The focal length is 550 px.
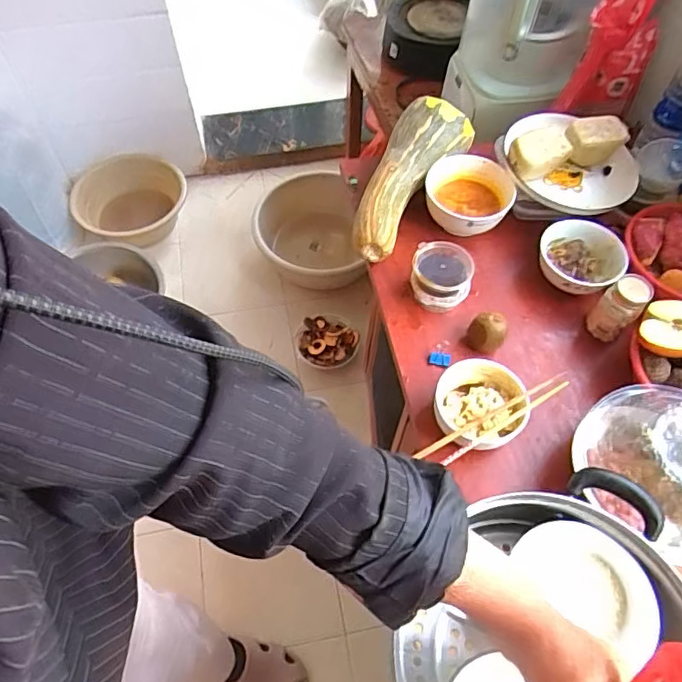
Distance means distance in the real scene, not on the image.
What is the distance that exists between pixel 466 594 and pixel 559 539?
9.50 inches

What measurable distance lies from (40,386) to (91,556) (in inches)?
9.24

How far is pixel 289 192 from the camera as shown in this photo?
168.6cm

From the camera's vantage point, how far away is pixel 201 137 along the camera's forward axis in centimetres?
181.3

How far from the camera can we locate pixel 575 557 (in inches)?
20.97

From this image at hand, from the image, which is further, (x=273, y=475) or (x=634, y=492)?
(x=634, y=492)

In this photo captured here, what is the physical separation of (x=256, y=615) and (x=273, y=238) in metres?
1.07

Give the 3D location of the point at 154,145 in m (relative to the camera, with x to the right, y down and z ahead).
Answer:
(-0.580, -0.610, 1.724)

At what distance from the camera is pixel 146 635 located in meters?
0.54

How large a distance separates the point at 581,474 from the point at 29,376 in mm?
514

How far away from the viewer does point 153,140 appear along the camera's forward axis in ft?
5.62

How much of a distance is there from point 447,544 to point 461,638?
11.18 inches

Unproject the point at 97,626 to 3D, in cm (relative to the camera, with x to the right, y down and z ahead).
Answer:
(-15.3, 17.9, 34.0)

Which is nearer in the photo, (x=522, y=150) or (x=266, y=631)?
(x=522, y=150)

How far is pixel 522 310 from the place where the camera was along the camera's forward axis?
76.3cm

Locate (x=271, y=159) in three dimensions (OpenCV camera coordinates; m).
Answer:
(-0.231, -0.602, 1.837)

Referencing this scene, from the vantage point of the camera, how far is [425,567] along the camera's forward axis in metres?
0.32

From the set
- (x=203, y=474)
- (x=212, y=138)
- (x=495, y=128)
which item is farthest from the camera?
(x=212, y=138)

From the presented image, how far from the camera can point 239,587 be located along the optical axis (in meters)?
1.14

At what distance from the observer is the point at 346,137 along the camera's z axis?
176.4 centimetres

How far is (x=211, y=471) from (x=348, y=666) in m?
1.06

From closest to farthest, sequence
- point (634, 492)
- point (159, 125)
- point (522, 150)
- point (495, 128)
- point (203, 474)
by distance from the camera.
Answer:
point (203, 474) → point (634, 492) → point (522, 150) → point (495, 128) → point (159, 125)

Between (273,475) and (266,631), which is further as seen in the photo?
(266,631)
